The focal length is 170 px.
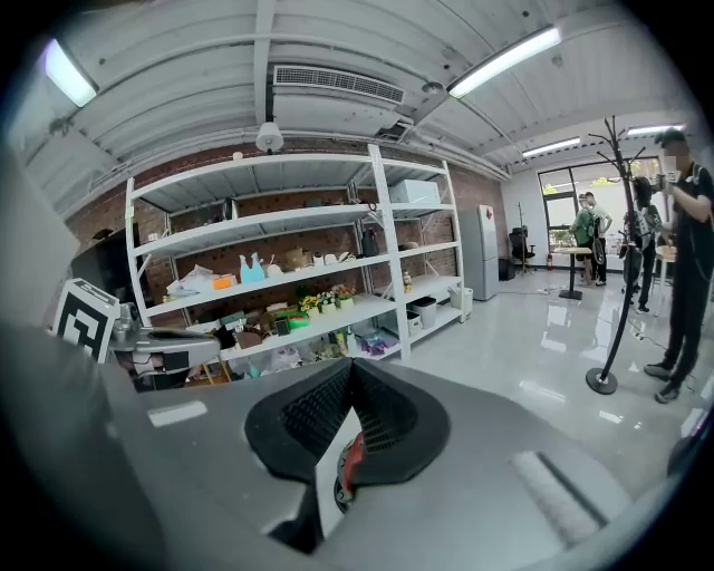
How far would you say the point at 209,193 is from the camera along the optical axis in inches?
41.63

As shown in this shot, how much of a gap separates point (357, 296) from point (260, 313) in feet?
3.221

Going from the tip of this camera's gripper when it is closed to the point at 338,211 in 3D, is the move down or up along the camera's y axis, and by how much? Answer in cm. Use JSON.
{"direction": "up", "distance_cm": 56.4}

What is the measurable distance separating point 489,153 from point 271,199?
3.904 metres

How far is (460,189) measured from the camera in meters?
2.612

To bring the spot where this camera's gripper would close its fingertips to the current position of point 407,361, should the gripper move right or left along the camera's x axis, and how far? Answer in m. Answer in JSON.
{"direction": "right", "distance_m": 0.495}

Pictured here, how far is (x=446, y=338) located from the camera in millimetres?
1657

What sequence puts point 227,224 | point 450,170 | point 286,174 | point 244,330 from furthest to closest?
point 450,170 → point 286,174 → point 244,330 → point 227,224

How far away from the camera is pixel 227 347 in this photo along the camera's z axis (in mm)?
987

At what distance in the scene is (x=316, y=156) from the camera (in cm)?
100.5

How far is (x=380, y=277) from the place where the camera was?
6.784ft

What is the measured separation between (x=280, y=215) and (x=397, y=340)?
58.28 inches

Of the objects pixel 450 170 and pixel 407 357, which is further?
pixel 450 170

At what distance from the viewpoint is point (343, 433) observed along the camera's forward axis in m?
0.865

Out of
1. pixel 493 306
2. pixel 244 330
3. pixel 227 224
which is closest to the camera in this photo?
pixel 227 224

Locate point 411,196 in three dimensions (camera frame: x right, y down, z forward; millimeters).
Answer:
(518, -815, 1415)

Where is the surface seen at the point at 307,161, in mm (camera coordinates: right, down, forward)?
(-338, -871, 1006)

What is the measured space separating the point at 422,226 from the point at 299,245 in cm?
163.8

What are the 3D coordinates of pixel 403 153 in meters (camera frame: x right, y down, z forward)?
(0.702, -1.921, 2.043)

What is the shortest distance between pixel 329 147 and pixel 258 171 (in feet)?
3.543

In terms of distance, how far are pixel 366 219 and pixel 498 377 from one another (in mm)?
1938

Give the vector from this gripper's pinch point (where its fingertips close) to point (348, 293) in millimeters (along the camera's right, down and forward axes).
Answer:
(-51, 28, 1336)

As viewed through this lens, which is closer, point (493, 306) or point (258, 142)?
point (258, 142)

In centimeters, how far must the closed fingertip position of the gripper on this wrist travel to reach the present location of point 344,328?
158.4

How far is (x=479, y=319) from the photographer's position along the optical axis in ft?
6.012

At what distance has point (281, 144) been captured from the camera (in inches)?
39.89

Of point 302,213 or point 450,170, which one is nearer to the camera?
point 302,213
